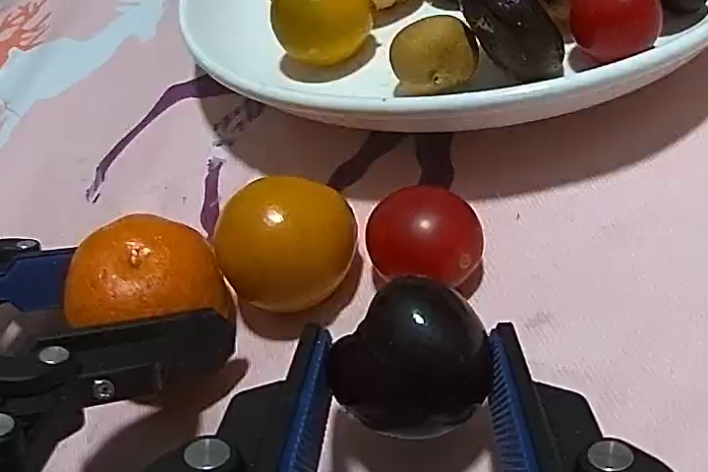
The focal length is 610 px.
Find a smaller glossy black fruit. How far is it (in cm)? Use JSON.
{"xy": [409, 372], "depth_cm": 10.8}
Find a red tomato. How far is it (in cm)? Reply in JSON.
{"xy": [420, 230], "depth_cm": 15.0}
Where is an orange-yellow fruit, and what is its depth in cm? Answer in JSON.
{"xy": [142, 265], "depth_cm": 14.5}
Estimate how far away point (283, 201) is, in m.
0.15
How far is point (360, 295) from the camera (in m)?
0.17
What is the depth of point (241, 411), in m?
0.09
